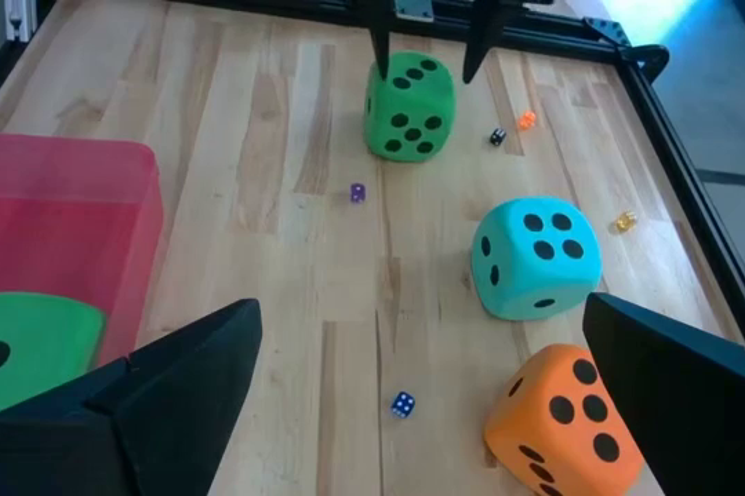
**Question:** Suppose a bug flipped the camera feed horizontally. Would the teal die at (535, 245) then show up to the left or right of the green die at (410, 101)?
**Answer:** left

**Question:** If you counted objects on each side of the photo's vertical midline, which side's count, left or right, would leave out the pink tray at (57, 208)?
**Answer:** right

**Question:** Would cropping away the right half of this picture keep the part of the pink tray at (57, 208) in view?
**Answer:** yes

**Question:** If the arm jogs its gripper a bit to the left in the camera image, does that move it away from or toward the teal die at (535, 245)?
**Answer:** away from

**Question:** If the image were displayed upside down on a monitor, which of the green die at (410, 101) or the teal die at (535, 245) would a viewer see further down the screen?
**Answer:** the green die

